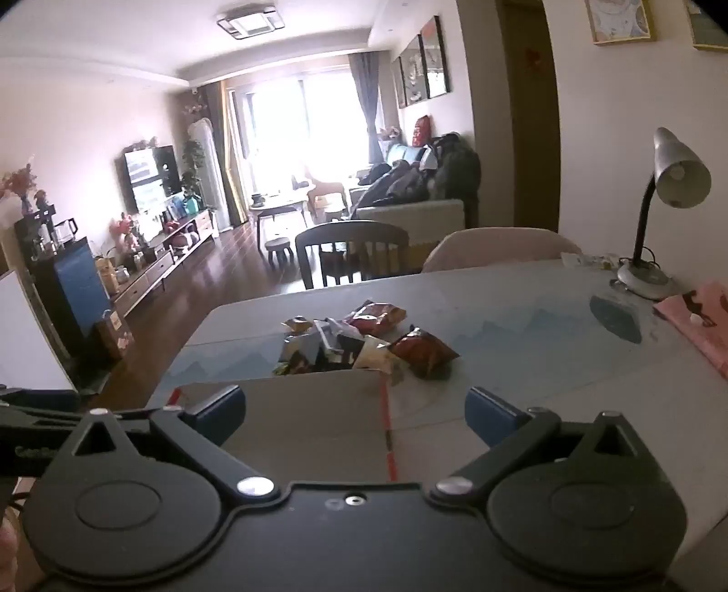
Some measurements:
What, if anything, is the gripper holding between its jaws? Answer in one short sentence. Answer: The gripper's jaws are open and it isn't holding anything.
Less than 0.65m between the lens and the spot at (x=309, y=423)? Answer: yes
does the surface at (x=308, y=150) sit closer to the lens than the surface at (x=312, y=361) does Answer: no
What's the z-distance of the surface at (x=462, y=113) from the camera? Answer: 2.08m
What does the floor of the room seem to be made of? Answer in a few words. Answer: Dark wood or wood-look planks
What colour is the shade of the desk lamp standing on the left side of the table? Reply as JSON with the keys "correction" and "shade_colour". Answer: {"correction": "The desk lamp is on the right side of the table, not the left.", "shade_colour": "white or light grey"}
